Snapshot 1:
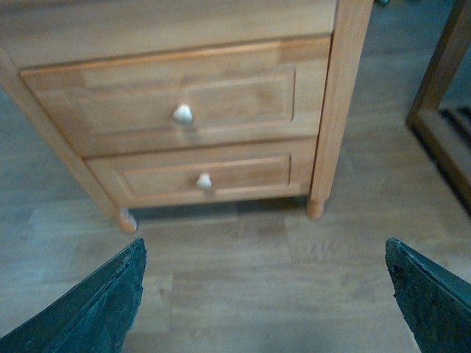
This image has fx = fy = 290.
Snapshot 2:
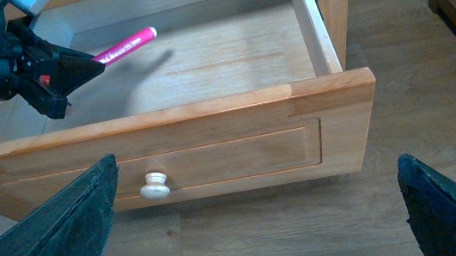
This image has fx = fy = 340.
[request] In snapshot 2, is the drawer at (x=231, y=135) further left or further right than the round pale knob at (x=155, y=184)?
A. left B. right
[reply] B
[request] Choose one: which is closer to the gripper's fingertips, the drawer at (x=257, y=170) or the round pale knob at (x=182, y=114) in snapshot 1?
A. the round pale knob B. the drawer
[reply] A
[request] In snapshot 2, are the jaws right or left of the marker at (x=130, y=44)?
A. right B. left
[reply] A
